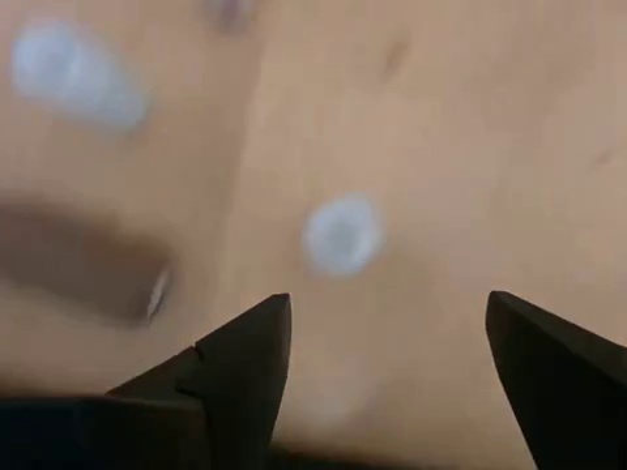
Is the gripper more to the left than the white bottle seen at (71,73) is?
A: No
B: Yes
A
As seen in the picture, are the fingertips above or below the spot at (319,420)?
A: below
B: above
B
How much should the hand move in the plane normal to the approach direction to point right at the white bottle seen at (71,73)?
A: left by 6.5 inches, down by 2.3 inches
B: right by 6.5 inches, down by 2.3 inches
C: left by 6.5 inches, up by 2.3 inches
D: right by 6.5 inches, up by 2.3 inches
C
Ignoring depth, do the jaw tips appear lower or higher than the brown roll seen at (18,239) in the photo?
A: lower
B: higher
A
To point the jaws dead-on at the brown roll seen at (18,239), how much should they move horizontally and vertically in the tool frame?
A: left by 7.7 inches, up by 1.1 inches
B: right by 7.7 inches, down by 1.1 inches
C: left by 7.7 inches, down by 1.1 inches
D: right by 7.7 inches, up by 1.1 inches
C
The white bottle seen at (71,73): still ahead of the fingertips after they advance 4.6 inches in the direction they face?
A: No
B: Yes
B
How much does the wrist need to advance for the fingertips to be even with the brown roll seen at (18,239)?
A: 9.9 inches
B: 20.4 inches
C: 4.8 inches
C
